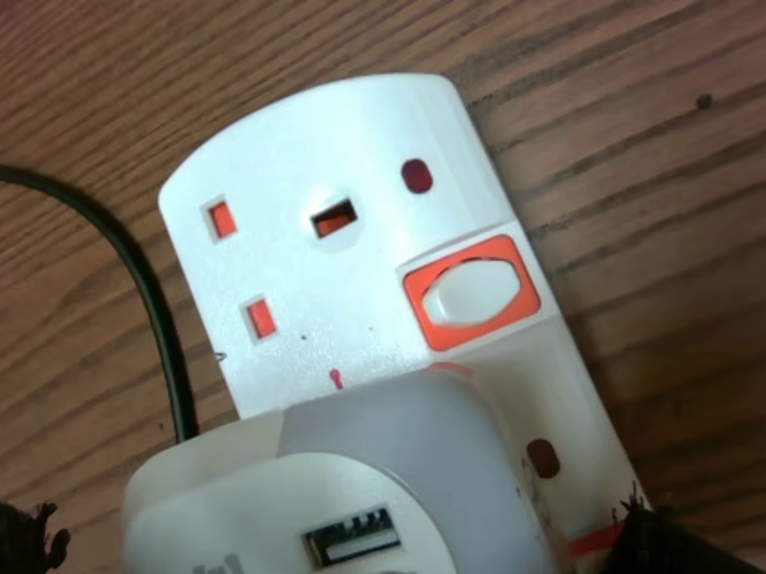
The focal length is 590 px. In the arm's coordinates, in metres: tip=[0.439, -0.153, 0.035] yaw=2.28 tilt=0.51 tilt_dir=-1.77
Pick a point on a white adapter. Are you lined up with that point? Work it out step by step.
White adapter: pixel (337, 507)
Going straight down, the gripper lands at: (330, 538)
Error right in the image ≈ 0.007 m
Error up in the image ≈ 0.011 m
Image right, in the arm's axes = (cos(yaw), sin(yaw)) = (cos(2.28), sin(2.28)) = (-0.651, 0.759)
Image up, in the arm's axes = (-sin(yaw), cos(yaw)) = (-0.759, -0.651)
Move = error right × image right + error up × image up = 0.007 × (-0.651, 0.759) + 0.011 × (-0.759, -0.651) = (-0.013, -0.002) m
Goal = tip + move = (0.439, -0.153) + (-0.013, -0.002) = (0.426, -0.155) m
Length of the move = √((-0.013)² + (-0.002)²) = 0.013 m
Lined up (within 0.02 m)? 0.013 < 0.02, so yes
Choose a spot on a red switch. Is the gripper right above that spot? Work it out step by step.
Red switch: pixel (468, 299)
Going straight down, the gripper lands at: (330, 538)
Error right in the image ≈ 0.019 m
Error up in the image ≈ 0.039 m
Image right, in the arm's axes = (cos(yaw), sin(yaw)) = (cos(2.28), sin(2.28)) = (-0.651, 0.759)
Image up, in the arm's axes = (-sin(yaw), cos(yaw)) = (-0.759, -0.651)
Move = error right × image right + error up × image up = 0.019 × (-0.651, 0.759) + 0.039 × (-0.759, -0.651) = (-0.042, -0.011) m
Goal = tip + move = (0.439, -0.153) + (-0.042, -0.011) = (0.397, -0.164) m
Length of the move = √((-0.042)² + (-0.011)²) = 0.043 m
Lined up (within 0.02 m)? 0.043 ≥ 0.02, so no
